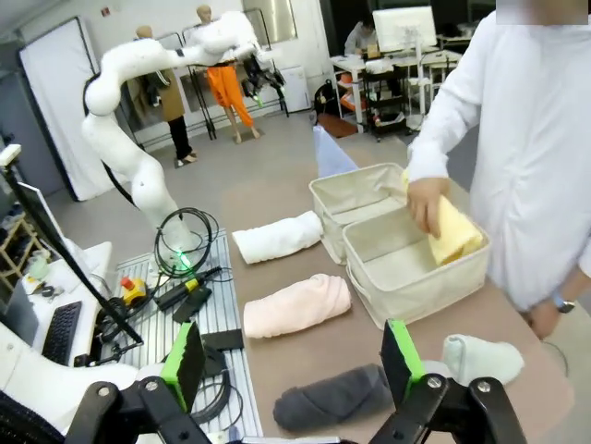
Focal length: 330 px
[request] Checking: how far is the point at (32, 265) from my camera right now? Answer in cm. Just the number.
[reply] 120.8
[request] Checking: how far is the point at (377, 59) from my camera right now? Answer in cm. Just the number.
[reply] 294.2
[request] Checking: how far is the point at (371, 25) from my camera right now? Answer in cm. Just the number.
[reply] 311.6
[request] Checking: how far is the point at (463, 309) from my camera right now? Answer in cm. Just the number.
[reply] 66.8
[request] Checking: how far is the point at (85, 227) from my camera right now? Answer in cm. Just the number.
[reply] 314.7
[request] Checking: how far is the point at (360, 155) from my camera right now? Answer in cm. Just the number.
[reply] 127.3
